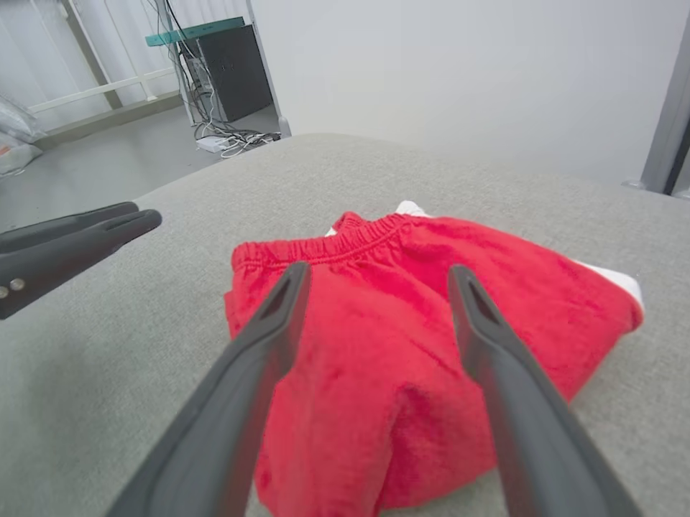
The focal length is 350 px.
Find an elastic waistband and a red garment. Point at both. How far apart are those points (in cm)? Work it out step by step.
Elastic waistband: pixel (321, 250), depth ≈ 20.2 cm
Red garment: pixel (363, 449), depth ≈ 11.2 cm
Gap in the image plane ≈ 7.1 cm
Depth gap = 20.2 − 11.2 = 9.0 cm
Total distance = √(gap in the image plane² + depth gap²) = √(7.1² + 9.0²) = 11.5 cm
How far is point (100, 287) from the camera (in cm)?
26.8
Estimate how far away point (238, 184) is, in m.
0.41
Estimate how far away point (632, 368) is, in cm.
17.1
